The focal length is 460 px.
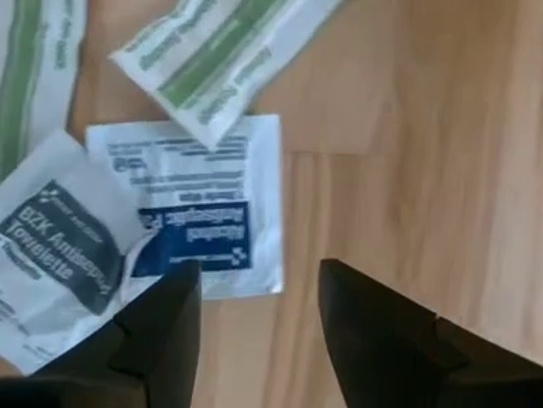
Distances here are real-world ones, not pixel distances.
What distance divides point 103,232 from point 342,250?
0.212 feet

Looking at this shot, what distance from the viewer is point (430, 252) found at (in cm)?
13.4

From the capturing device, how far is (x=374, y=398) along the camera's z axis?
80mm

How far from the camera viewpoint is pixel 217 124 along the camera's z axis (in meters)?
0.12

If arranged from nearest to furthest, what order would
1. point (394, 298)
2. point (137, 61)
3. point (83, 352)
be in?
point (83, 352)
point (394, 298)
point (137, 61)

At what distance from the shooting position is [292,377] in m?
0.13

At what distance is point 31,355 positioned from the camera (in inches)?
4.55

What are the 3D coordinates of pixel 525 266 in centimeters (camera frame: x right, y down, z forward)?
(7.2, 1.8, 13.9)

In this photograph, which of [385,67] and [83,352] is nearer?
[83,352]

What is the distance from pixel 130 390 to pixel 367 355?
4.5cm

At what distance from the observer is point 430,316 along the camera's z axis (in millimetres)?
78

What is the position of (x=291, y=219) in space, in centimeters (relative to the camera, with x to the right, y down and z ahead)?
(0.5, 0.4, 12.6)

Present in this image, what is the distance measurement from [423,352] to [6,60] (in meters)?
0.11

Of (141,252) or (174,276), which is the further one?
(141,252)

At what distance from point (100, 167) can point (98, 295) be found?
0.03 m

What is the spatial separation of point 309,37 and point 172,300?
0.08m

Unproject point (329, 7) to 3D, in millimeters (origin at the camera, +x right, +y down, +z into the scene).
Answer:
(15, -51, 121)

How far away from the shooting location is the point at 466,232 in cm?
13.5

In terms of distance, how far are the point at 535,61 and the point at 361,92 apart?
4.9cm

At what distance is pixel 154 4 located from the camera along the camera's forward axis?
0.11 metres

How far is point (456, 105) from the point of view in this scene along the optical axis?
0.428 ft

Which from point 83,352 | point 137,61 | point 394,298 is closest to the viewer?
point 83,352

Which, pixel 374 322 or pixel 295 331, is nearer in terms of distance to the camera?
pixel 374 322
